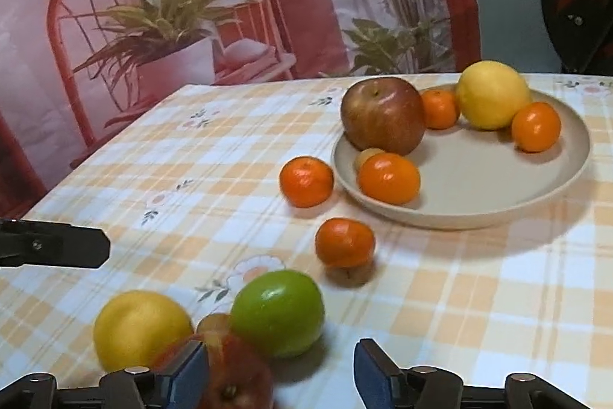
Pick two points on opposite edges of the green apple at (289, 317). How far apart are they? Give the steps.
Physical size ≈ 4.5 cm
Opposite edges: (245, 286), (318, 338)
Size in the image = √((318 − 245)² + (338 − 286)²) = 90 px
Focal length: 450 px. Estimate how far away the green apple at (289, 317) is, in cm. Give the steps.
Depth = focal length × physical size ÷ size in the image = 450 × 4.5 ÷ 90 = 22.5 cm
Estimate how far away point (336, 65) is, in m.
0.868
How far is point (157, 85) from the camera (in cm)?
74.4
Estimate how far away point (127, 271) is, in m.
0.349
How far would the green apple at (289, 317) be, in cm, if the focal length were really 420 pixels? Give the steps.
Depth = focal length × physical size ÷ size in the image = 420 × 4.5 ÷ 90 = 21.0 cm
